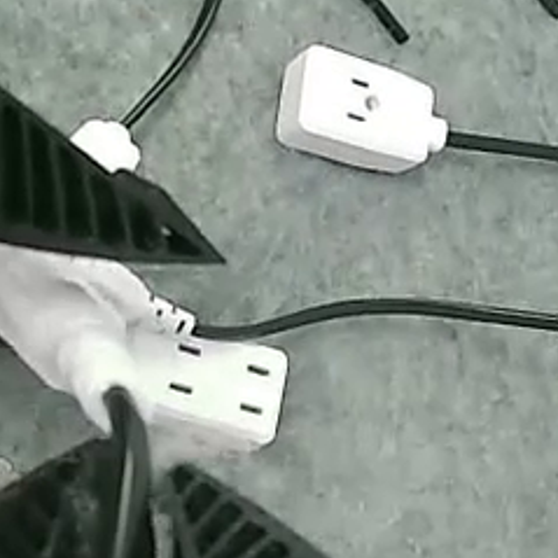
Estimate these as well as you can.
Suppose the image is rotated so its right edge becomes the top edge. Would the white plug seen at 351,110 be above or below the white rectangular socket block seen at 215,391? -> above
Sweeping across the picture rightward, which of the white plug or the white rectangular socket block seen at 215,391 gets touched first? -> the white rectangular socket block
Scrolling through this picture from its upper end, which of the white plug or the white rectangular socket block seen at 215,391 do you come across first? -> the white plug
